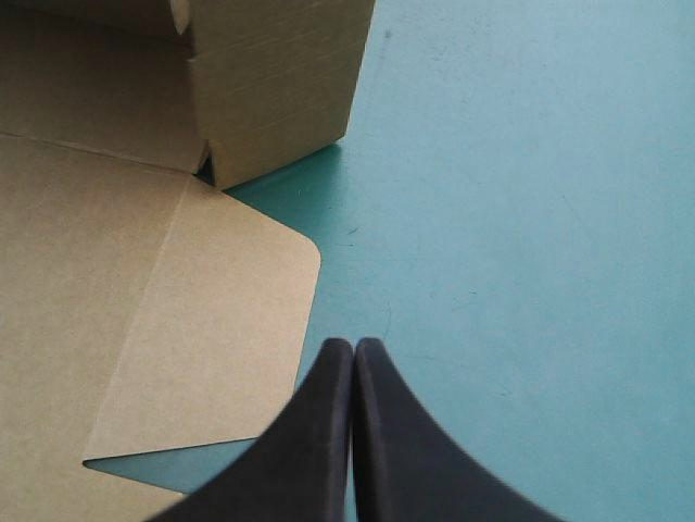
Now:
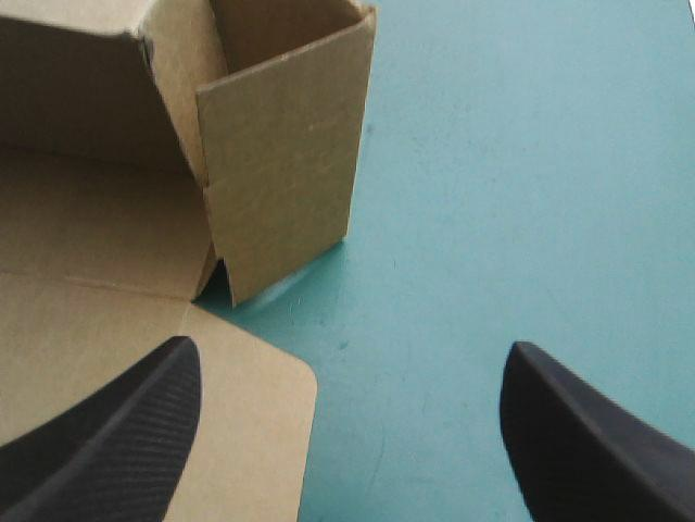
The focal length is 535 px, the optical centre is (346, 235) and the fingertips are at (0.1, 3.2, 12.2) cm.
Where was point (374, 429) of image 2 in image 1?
[380, 308]
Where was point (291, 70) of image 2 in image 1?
out of view
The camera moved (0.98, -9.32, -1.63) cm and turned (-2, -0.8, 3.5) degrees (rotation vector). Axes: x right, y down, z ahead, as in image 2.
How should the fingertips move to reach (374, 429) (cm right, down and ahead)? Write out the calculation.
In image 1: (380, 308)
Lens distortion: small
With the camera's turn undone = (380, 308) rotated by (2, 0.8, -3.5) degrees = (391, 287)
Shift in y = 287 - 429 = -142 px
Pixels from centre = 287 - 235 = 52 px
Depth = (focal length * move down - pixels from centre * move ahead) / shift = (535 * (-9.32) - 52 * (-1.63)) / (-142) = (-4986.2 - (-84.76)) / (-142) = -4901.44 / (-142) = 34.5 cm
Right of the camera = (x - centre x) * depth / focal length = (374 - 346) * 34.5 / 535 = 1.8 cm
Down from the camera = (y - centre y) * depth / focal length = (429 - 235) * 34.5 / 535 = 12.5 cm
From the fingertips = (right, down, depth) - fingertips = (1.8, 12.5, 34.5) - (0.1, 3.2, 12.2) = (1.7, 9.3, 22.3) cm
Would the fingertips close on that exact spot? no
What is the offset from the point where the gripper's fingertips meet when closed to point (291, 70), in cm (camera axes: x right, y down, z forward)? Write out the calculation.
In image 1: out of view, so can't triangulate
Depth by eye ~ 23.5 cm
Right of the camera = (x - centre x) * depth / focal length = (291 - 346) * 23.5 / 535 = -2.4 cm
Down from the camera = (y - centre y) * depth / focal length = (70 - 235) * 23.5 / 535 = -7.2 cm
From the fingertips = (right, down, depth) - fingertips = (-2.4, -7.2, 23.5) - (0.1, 3.2, 12.2) = (-2.5, -10.4, 11.3) cm
Would the fingertips close on that exact spot? no
